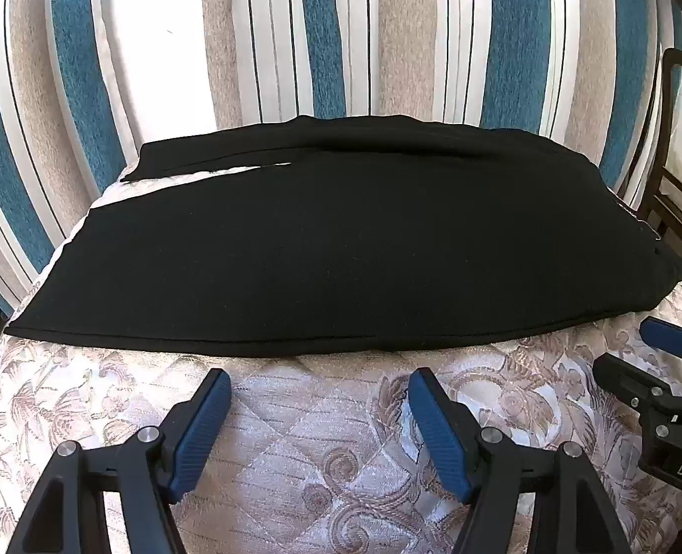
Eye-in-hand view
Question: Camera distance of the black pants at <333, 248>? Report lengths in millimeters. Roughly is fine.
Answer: Roughly 159 millimetres.

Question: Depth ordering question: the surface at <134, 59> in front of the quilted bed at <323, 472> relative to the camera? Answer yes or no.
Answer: No.

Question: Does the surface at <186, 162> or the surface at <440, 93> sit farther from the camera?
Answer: The surface at <440, 93>.

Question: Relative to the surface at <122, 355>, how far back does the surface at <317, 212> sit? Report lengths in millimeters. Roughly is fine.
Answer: Roughly 66 millimetres.

